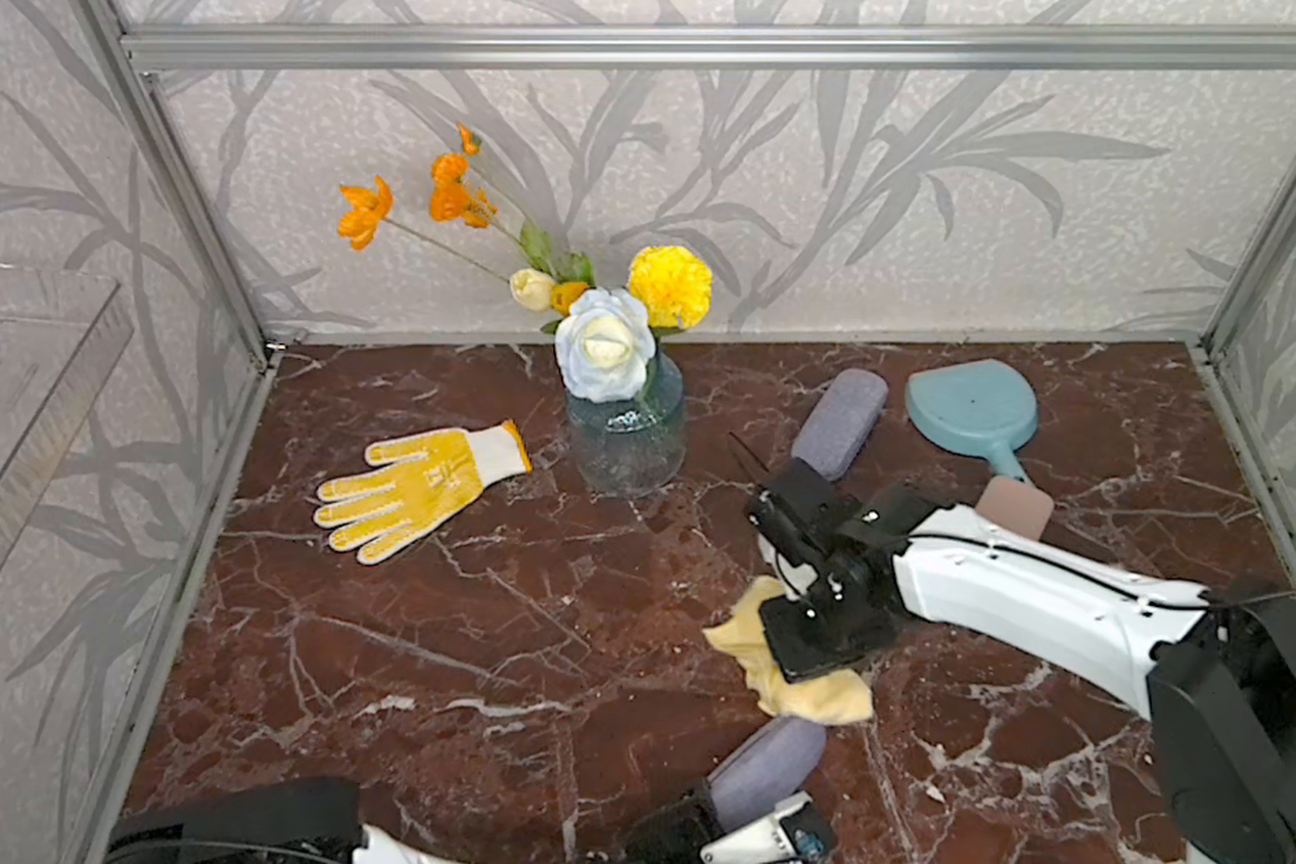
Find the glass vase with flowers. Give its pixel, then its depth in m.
(626, 396), 0.786 m
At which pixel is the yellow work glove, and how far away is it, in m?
(412, 482), 1.095 m
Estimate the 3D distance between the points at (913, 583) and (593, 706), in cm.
41.7
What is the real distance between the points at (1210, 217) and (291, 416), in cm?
107.4
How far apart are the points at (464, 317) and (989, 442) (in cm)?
64.3
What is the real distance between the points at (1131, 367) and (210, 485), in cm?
109.0
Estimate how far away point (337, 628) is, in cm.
99.3
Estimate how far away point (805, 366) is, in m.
1.214
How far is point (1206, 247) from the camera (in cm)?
118.2
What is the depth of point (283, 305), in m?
1.233
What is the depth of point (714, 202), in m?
1.130
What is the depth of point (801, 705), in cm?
84.1
